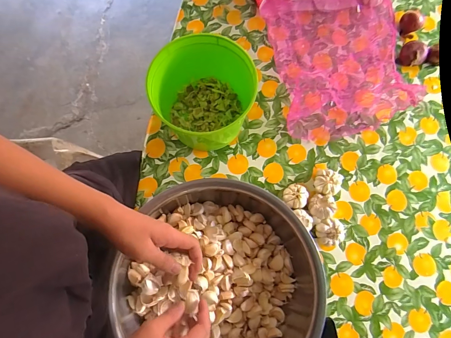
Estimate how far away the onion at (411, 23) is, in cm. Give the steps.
Edges: (408, 10), (408, 34)
Actual span ~ 6.2 cm
Span in the image = 34 - 10 = 24 px
Focal length ~ 290 px
Depth = focal length * actual span / span in the image = 290 * 6.2 / 24 = 74.9 cm
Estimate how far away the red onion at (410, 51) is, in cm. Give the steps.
Edges: (399, 53), (427, 53)
Actual span ~ 7.3 cm
Span in the image = 427 - 399 = 28 px
Depth = focal length * actual span / span in the image = 290 * 7.3 / 28 = 75.6 cm
